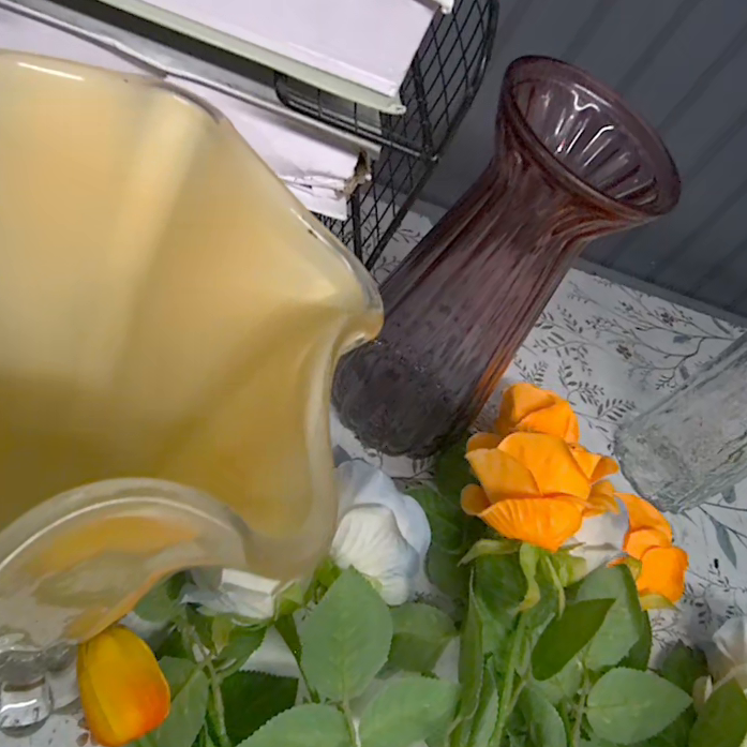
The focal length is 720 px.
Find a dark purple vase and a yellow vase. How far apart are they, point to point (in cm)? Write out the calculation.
Dark purple vase: at (578, 180), depth: about 30.2 cm
Yellow vase: at (6, 265), depth: about 20.9 cm
Difference in the image plane: about 20.2 cm
Depth difference = 30.2 - 20.9 = 9.3 cm
Total distance = sqrt(difference in the image plane^2 + depth difference^2) = sqrt(20.2^2 + 9.3^2) = 22.2 cm
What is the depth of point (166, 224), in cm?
21.4
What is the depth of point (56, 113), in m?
0.189
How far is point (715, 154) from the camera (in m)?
0.629
